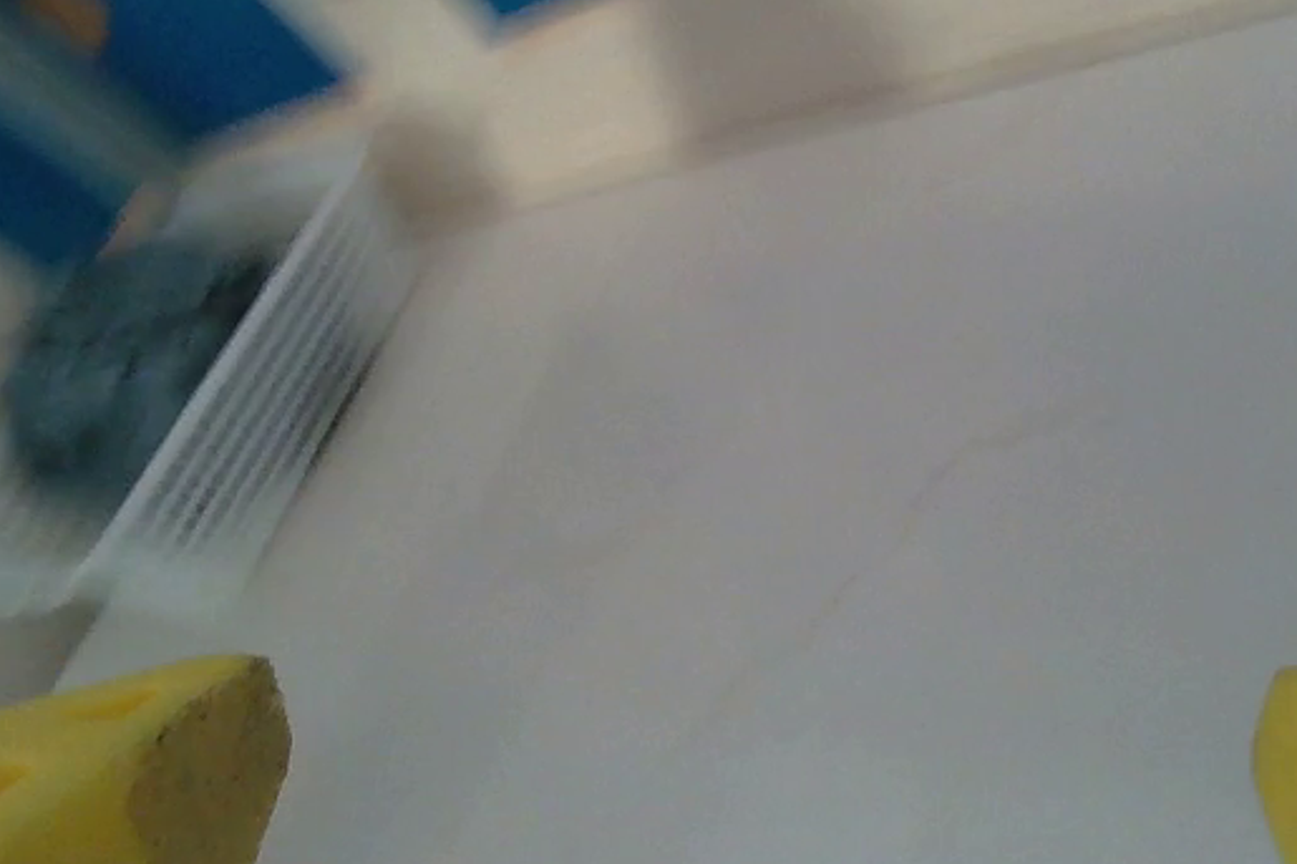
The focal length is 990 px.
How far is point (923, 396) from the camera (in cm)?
43.6
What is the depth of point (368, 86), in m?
0.683
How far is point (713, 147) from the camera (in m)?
0.642
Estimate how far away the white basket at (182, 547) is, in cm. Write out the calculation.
Real size ≈ 32.6 cm
Opposite edges: (45, 610), (371, 184)
Size in pixels = √((371 − 45)² + (610 − 184)²) = 536 px
Distance from the camera = focal length × real size / size in pixels = 990 × 32.6 / 536 = 60.2 cm
